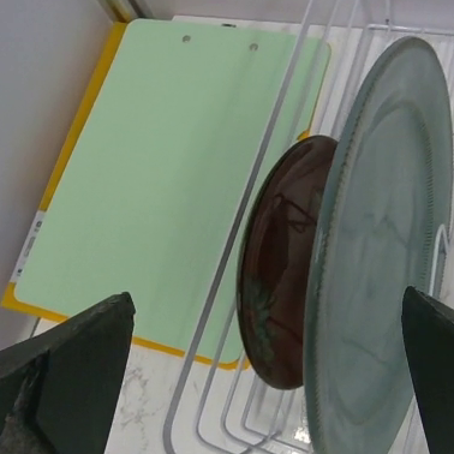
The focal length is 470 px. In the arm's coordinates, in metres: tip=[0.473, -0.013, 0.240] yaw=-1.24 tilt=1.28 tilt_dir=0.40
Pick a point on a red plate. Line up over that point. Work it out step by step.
Red plate: pixel (273, 268)
Where the gripper would land: (336, 383)
Error right in the image ≈ -0.018 m
Error up in the image ≈ 0.044 m
Image right, in the arm's axes = (cos(yaw), sin(yaw)) = (cos(-1.24), sin(-1.24)) = (0.325, -0.946)
Image up, in the arm's axes = (-sin(yaw), cos(yaw)) = (0.946, 0.325)
Move = error right * image right + error up * image up = -0.018 * (0.325, -0.946) + 0.044 * (0.946, 0.325) = (0.036, 0.031) m
Target = tip + move = (0.473, -0.013) + (0.036, 0.031) = (0.509, 0.018) m
Length of the move = sqrt(0.036^2 + 0.031^2) = 0.048 m
Lined up already (within 0.02 m)? 0.048 >= 0.02, so no
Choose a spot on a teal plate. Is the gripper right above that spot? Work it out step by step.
Teal plate: pixel (386, 204)
Where the gripper would land: (336, 383)
Error right in the image ≈ 0.043 m
Error up in the image ≈ 0.073 m
Image right, in the arm's axes = (cos(yaw), sin(yaw)) = (cos(-1.24), sin(-1.24)) = (0.325, -0.946)
Image up, in the arm's axes = (-sin(yaw), cos(yaw)) = (0.946, 0.325)
Move = error right * image right + error up * image up = 0.043 * (0.325, -0.946) + 0.073 * (0.946, 0.325) = (0.083, -0.017) m
Target = tip + move = (0.473, -0.013) + (0.083, -0.017) = (0.556, -0.030) m
Length of the move = sqrt(0.083^2 + (-0.017)^2) = 0.085 m
Lined up (within 0.02 m)? 0.085 >= 0.02, so no
